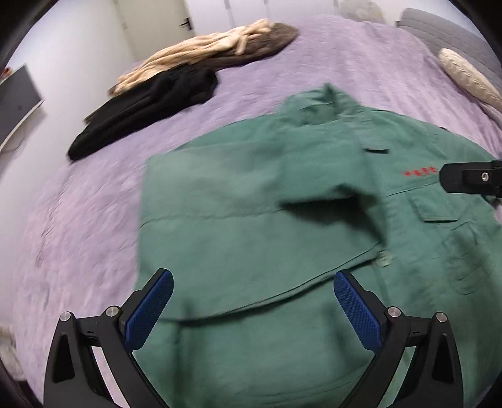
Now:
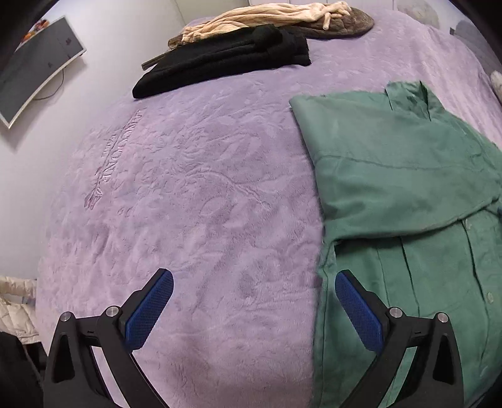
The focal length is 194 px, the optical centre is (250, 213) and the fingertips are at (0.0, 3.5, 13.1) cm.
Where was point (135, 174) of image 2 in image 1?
[61, 241]
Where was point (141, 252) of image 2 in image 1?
[63, 304]
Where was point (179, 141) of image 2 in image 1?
[83, 212]
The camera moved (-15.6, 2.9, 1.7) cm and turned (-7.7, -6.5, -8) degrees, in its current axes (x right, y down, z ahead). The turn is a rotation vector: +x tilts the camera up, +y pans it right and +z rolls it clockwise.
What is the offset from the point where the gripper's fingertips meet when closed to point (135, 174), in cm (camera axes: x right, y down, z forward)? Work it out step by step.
In image 1: (61, 241)
Lens distortion: too large to triangulate
Estimated depth ≈ 25.0 cm
Right of the camera ≈ -17.4 cm
Down from the camera ≈ -5.8 cm
Offset = (right, down, depth) - fingertips = (-17.4, -5.8, 25.0) - (0.0, 3.5, 13.1) = (-17.4, -9.3, 11.9) cm
Between the fingers? no
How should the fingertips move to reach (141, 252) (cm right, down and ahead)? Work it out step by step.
In image 1: (63, 304)
Lens distortion: too large to triangulate
Estimated depth ≈ 19.5 cm
Right of the camera ≈ -12.6 cm
Down from the camera ≈ 4.5 cm
Offset = (right, down, depth) - fingertips = (-12.6, 4.5, 19.5) - (0.0, 3.5, 13.1) = (-12.6, 1.0, 6.4) cm
Between the fingers? no
